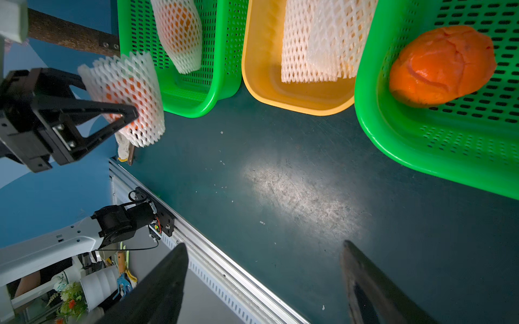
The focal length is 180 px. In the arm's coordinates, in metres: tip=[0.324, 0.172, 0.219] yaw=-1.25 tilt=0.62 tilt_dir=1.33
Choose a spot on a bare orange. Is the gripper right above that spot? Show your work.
Bare orange: at (441, 64)
Where the gripper would land: (334, 170)
Offset right in the picture ≈ 0.088 m
Offset up in the picture ≈ 0.110 m
Picture right, in the arm's axes = (cos(yaw), sin(yaw)) = (cos(-1.25), sin(-1.25)) = (0.315, -0.949)
Picture up, in the arm's axes = (-sin(yaw), cos(yaw)) = (0.949, 0.315)
Move = offset right × picture right + offset up × picture up = 0.088 × (0.315, -0.949) + 0.110 × (0.949, 0.315) = (0.132, -0.049) m
Goal = tip + move = (0.324, 0.172) + (0.132, -0.049) = (0.456, 0.123) m
Distance to move = √(0.132² + (-0.049)²) = 0.141 m
Lined up (within 0.02 m)? 0.141 ≥ 0.02, so no
